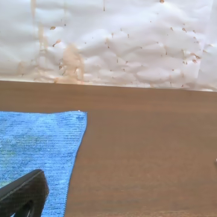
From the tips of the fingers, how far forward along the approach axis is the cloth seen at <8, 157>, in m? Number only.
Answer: 0.163
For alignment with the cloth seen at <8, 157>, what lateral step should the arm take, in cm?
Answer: left 21.9
